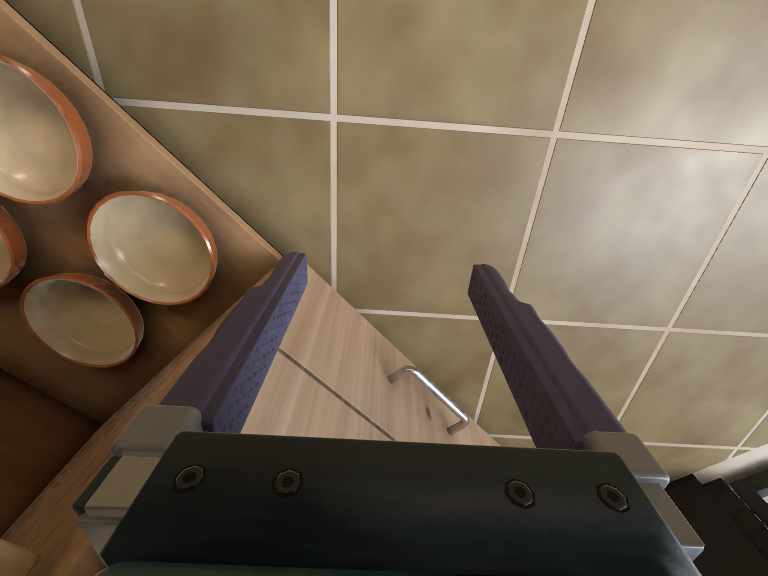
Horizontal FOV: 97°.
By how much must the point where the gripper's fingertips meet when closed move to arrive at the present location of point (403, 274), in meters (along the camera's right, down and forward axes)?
(0.033, -0.017, 0.444)

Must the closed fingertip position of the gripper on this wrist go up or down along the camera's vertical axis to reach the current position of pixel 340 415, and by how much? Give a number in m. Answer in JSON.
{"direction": "down", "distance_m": 0.137}

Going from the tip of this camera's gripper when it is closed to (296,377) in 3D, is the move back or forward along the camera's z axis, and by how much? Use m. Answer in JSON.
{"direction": "forward", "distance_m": 0.158}

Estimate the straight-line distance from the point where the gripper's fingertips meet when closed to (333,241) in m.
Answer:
0.432

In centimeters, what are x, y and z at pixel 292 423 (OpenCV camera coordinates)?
(-7.8, 11.6, 28.8)

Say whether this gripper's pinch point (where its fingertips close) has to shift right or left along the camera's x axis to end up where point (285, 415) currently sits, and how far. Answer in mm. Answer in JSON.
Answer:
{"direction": "left", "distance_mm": 87}

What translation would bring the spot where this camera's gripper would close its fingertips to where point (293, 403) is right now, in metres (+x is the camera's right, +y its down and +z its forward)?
(-0.084, 0.111, 0.135)

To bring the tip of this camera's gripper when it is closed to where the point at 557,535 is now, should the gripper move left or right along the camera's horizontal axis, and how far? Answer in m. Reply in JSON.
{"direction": "right", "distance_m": 0.023}

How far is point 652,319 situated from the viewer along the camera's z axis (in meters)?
0.654

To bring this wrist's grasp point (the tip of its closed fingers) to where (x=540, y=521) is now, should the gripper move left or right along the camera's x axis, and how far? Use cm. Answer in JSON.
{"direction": "right", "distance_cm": 2.1}

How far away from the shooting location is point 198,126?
50.1 centimetres

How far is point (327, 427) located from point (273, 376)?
0.071 metres

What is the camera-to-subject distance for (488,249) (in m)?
0.589

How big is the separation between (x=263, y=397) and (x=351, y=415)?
11.1 centimetres

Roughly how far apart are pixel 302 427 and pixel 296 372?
2.18 inches

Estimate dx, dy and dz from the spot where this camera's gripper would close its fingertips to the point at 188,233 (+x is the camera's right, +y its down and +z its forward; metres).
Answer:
(-0.265, -0.066, 0.285)

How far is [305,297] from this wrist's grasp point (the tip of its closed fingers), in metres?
0.281

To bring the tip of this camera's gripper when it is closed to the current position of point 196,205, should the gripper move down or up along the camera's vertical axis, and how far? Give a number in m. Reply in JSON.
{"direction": "up", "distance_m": 0.101}

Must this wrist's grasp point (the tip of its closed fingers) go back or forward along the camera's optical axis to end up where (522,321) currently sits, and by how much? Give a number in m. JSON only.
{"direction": "back", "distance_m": 0.049}

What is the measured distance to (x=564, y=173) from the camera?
52.9 centimetres
